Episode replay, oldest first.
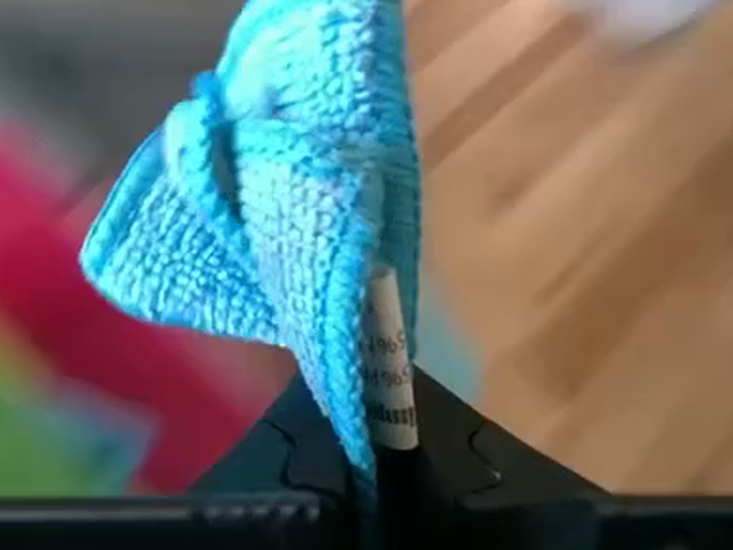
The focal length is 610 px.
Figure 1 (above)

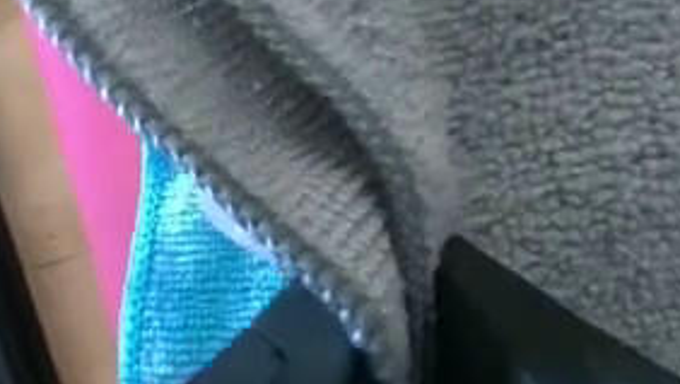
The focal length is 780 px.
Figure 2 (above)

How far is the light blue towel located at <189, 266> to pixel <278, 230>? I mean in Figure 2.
105 mm.

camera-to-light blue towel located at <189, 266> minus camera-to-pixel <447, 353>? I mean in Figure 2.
91 mm.

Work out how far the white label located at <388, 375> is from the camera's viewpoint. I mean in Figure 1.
69 mm.

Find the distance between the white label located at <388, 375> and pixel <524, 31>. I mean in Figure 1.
348 mm.

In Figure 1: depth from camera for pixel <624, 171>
376 mm.

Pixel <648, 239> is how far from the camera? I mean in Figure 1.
373 mm.

